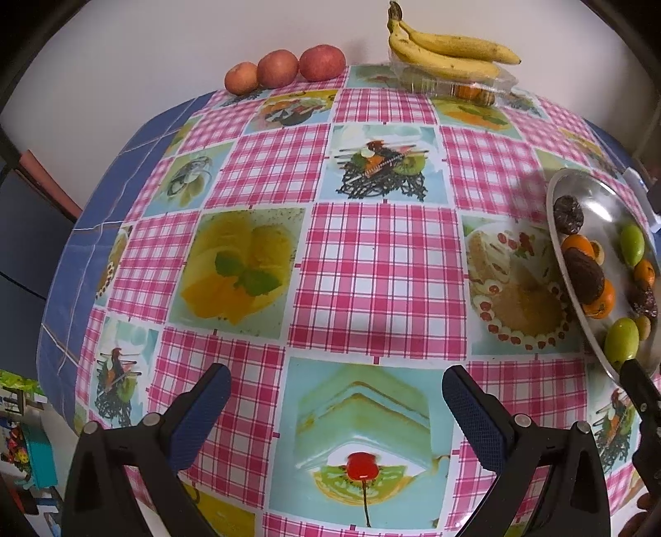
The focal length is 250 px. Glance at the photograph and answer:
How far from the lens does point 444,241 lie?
0.601 ft

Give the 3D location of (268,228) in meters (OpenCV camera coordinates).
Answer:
(-0.057, -0.054, 0.211)

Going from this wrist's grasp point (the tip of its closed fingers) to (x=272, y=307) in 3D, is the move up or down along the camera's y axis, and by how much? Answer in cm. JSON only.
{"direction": "up", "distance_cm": 2.2}

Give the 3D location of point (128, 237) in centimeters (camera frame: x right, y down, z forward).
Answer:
(-27.2, -7.0, 24.8)

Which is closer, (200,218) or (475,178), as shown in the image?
(475,178)

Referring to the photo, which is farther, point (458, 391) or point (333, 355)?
point (333, 355)

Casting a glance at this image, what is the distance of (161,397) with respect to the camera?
0.545 feet

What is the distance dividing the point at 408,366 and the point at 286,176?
0.674 feet

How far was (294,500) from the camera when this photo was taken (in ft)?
0.415

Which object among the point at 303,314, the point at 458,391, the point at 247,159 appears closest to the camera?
the point at 458,391

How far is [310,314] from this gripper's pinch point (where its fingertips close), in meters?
0.052

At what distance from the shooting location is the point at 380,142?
0.230m

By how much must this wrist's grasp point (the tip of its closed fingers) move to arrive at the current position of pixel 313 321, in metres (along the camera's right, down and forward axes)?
(-0.014, -0.014, 0.044)

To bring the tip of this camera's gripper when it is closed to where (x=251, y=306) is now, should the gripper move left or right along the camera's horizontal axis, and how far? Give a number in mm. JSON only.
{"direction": "left", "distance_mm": 63}

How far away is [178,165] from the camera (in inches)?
11.20

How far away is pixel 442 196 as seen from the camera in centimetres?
19.9

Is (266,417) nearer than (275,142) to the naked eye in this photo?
Yes

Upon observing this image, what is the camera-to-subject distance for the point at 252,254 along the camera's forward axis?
20.3 centimetres

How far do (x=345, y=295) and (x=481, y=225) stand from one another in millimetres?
130

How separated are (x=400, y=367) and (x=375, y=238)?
98mm

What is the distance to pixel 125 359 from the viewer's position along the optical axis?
7.29 inches

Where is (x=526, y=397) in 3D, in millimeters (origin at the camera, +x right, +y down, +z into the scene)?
(137, 76, 130)

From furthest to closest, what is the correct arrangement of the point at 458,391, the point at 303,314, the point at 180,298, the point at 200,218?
the point at 200,218, the point at 180,298, the point at 303,314, the point at 458,391

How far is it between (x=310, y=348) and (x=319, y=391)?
30 mm

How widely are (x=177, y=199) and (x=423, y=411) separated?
33.1 centimetres

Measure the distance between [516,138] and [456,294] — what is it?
23.6 centimetres

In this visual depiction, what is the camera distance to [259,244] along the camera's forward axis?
20.6 centimetres
